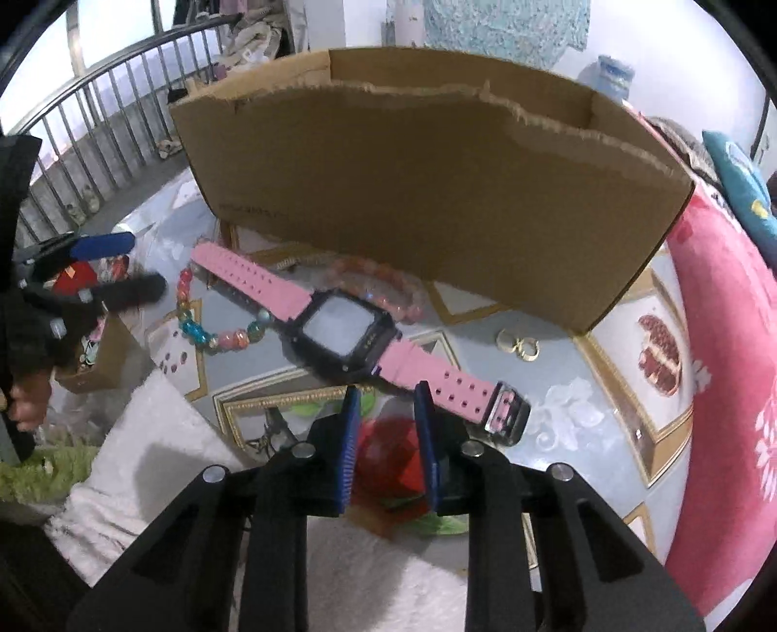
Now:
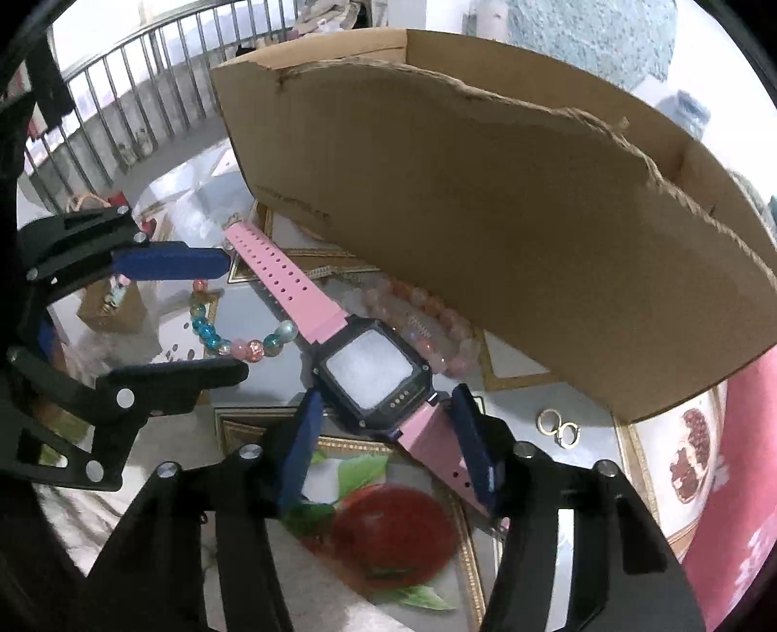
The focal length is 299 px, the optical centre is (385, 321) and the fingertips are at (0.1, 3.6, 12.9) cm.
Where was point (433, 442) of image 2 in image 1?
[409, 368]
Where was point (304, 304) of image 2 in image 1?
[273, 293]
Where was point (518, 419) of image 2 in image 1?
[479, 343]
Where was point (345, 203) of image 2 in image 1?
[298, 199]
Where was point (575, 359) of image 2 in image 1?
[516, 287]
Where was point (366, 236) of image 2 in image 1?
[319, 223]
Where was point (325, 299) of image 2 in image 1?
[290, 285]
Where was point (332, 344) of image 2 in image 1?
[304, 316]
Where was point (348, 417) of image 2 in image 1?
[332, 366]
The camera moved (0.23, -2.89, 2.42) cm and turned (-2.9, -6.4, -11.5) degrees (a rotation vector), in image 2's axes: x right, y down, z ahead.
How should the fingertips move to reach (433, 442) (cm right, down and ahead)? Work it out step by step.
Match in image 1: (409, 368)
Lens distortion: too large to triangulate
Depth ≈ 11.0 cm
Right of the camera ≈ 1.9 cm
Down from the camera ≈ 4.8 cm
From the fingertips = (right, down, depth) - fingertips = (1.9, 4.8, 11.0) - (0.1, 3.6, 12.9) = (1.8, 1.2, -1.9) cm
Between the fingers? yes
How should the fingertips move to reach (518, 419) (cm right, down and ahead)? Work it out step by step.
Match in image 1: (479, 343)
Lens distortion: too large to triangulate
Depth ≈ 12.1 cm
Right of the camera ≈ 6.0 cm
Down from the camera ≈ 4.4 cm
From the fingertips = (right, down, depth) - fingertips = (6.0, 4.4, 12.1) - (0.1, 3.6, 12.9) = (5.9, 0.8, -0.8) cm
Between the fingers? no
